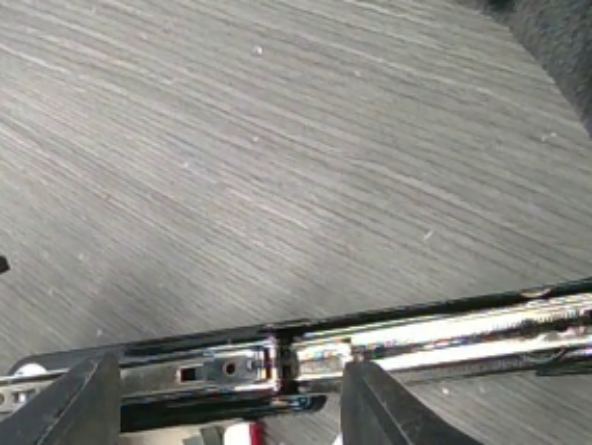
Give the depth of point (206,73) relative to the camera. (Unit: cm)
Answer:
approximately 33.2cm
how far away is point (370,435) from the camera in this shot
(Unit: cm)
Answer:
approximately 11.5cm
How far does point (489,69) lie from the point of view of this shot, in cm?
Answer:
approximately 27.5cm
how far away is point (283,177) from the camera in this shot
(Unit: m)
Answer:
approximately 0.306m
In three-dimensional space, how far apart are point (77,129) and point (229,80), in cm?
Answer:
approximately 8.1cm
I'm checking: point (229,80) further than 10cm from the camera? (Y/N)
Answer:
Y
